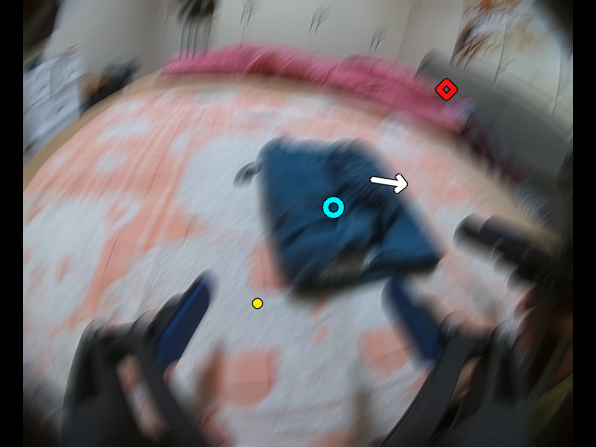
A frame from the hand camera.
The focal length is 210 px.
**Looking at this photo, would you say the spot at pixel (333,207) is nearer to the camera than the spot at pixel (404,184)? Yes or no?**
Yes

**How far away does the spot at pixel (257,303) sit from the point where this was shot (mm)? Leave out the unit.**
159

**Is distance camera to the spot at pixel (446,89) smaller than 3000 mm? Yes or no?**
Yes

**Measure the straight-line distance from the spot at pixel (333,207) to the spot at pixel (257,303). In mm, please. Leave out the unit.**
106

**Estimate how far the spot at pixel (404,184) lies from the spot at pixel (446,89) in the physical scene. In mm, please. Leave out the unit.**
1767

